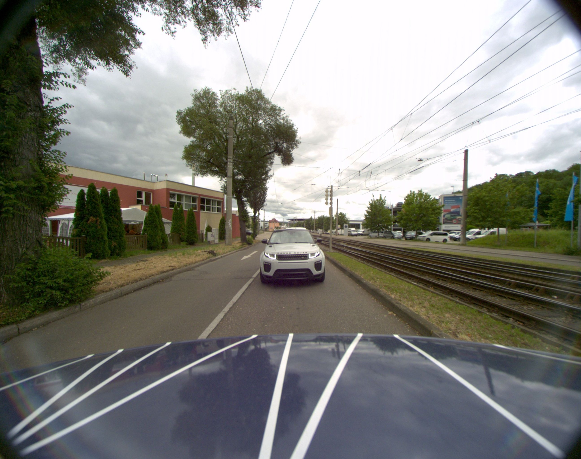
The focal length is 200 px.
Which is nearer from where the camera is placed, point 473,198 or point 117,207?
point 117,207

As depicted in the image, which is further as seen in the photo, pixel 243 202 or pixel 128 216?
pixel 243 202

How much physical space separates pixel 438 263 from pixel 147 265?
43.8ft

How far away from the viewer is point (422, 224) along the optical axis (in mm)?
33074

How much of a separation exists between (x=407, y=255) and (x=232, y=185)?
15785mm

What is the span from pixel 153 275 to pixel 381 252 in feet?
48.1

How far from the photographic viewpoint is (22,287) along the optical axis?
358 centimetres

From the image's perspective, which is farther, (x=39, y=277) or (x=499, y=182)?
(x=499, y=182)

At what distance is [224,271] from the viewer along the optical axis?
8.56m

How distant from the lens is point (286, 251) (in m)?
5.82

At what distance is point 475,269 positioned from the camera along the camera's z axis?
9.01 metres

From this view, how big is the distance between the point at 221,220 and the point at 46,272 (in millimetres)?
23093

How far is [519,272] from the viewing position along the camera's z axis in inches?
339

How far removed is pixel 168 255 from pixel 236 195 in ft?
32.9

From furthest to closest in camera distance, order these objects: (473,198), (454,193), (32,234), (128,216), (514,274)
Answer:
(454,193), (473,198), (128,216), (514,274), (32,234)

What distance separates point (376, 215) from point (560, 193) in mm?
25040

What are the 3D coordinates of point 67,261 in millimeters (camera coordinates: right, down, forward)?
(-4622, 608, 4214)

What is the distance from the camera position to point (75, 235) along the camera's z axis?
8998mm

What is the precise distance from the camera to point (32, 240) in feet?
12.2

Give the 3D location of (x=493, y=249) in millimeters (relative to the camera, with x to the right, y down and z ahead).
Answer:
(19983, 1758, 20207)

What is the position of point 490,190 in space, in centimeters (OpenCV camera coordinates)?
(2019, -421, 2072)

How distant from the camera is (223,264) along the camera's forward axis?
10535 millimetres

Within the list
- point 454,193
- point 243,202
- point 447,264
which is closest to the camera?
point 447,264
